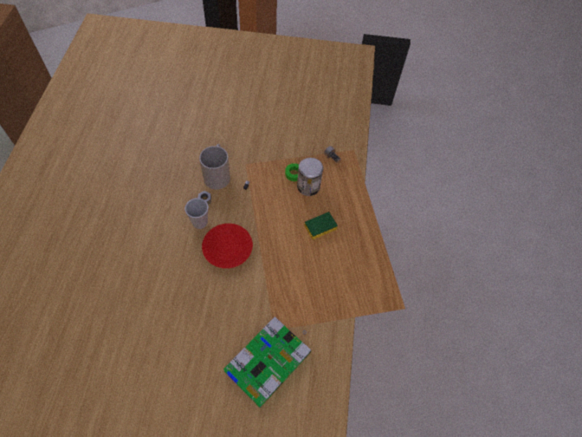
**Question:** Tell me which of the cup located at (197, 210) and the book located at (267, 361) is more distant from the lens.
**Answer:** The cup is further away.

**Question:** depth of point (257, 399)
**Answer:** Approximately 120cm.

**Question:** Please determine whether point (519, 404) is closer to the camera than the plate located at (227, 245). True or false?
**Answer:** False.

